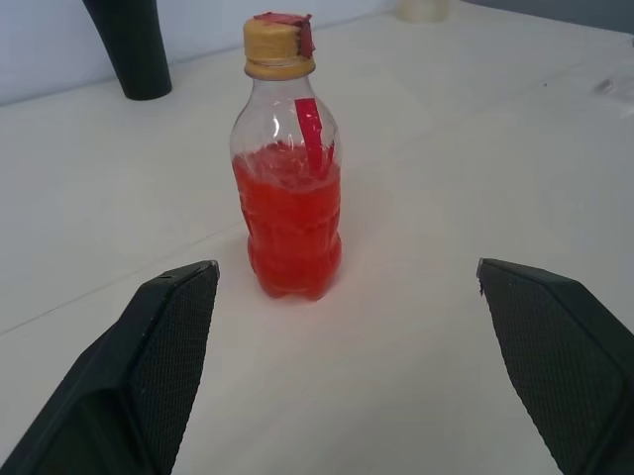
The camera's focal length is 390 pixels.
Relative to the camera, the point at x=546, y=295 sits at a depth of 0.074 m.
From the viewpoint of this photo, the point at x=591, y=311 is 0.068 m away.
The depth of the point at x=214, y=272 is 0.103 m.
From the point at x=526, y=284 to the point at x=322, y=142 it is 0.134 m.
